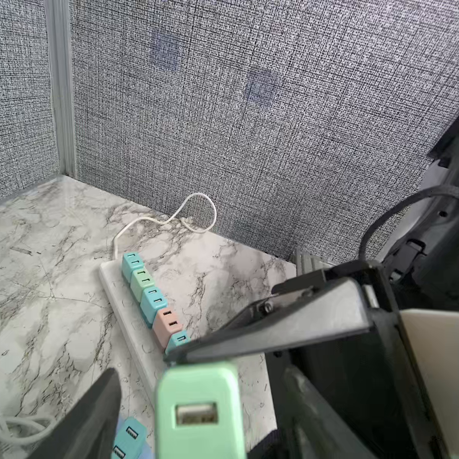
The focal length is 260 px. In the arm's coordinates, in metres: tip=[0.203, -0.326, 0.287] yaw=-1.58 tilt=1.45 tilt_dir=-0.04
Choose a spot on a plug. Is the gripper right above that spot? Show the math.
Plug: at (196, 409)
Spot straight below the gripper: (197, 378)
Error right in the picture: about -0.003 m
Error up in the picture: about -0.015 m
Picture right, in the arm's axes = (cos(yaw), sin(yaw)) = (cos(-1.58), sin(-1.58)) = (-0.009, -1.000)
Picture up, in the arm's axes = (-sin(yaw), cos(yaw)) = (1.000, -0.009)
Move = error right * picture right + error up * picture up = -0.003 * (-0.009, -1.000) + (-0.015) * (1.000, -0.009) = (-0.015, 0.003) m
Goal = tip + move = (0.203, -0.326) + (-0.015, 0.003) = (0.188, -0.323) m
Distance to move = sqrt((-0.015)^2 + 0.003^2) = 0.015 m
Lined up (within 0.02 m)? 0.015 < 0.02, so yes
